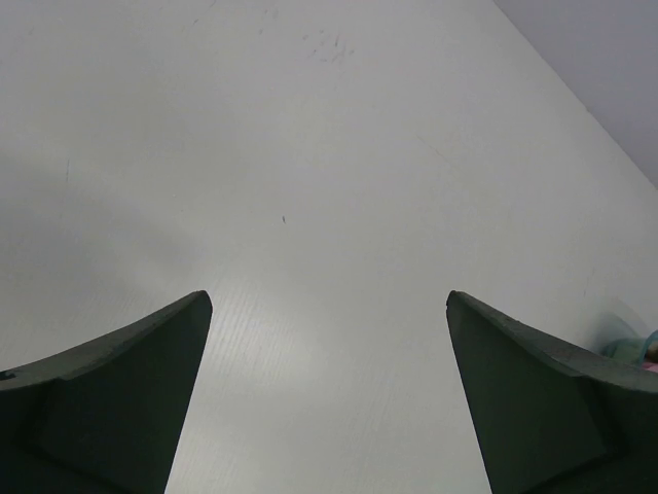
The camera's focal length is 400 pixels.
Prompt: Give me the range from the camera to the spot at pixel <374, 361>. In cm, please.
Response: ~44.3 centimetres

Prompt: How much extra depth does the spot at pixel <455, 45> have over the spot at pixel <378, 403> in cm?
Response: ~6.8 centimetres

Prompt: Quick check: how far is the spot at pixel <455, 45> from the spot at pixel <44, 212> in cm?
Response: ~49.3 centimetres

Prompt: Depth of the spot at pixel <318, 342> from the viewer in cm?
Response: ~41.2 centimetres

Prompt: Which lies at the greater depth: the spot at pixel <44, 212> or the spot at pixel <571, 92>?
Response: the spot at pixel <571, 92>

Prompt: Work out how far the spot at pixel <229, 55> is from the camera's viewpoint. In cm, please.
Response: ~37.4 centimetres

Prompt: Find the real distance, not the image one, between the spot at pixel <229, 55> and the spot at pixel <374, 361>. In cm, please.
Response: ~34.1 centimetres

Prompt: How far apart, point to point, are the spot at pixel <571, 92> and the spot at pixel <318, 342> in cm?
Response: ~58.2 centimetres

